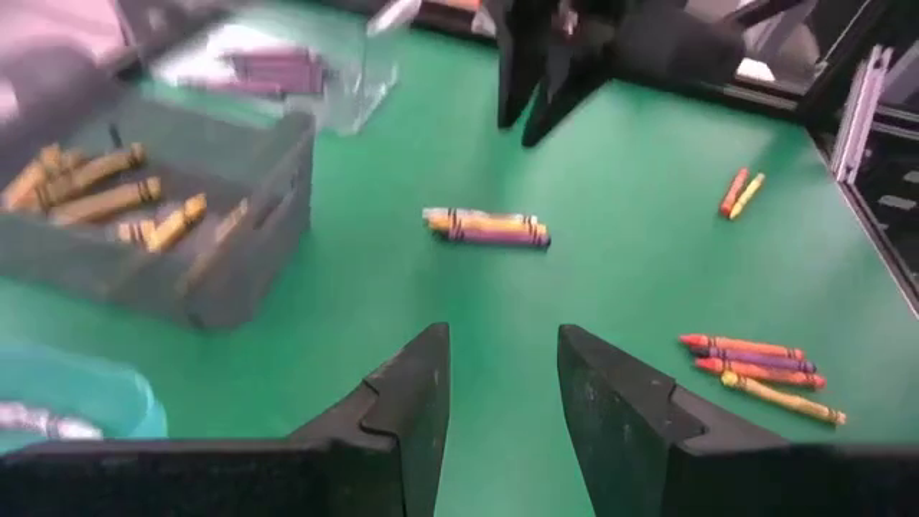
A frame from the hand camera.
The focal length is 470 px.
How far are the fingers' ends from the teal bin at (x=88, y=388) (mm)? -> 194 millimetres
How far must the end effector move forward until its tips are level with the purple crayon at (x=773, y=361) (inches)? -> 7.2 inches
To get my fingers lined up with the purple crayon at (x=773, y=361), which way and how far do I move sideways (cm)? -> right 20.5 centimetres
